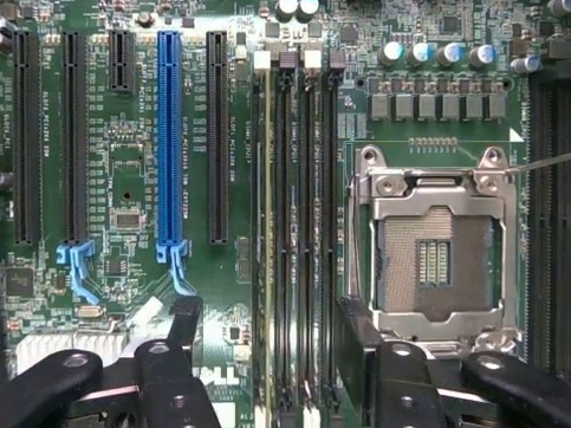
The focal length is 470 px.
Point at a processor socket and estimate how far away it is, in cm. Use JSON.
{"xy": [442, 224], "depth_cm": 20.4}
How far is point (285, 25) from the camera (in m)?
0.204
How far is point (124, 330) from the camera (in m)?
0.204
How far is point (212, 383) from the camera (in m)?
0.204
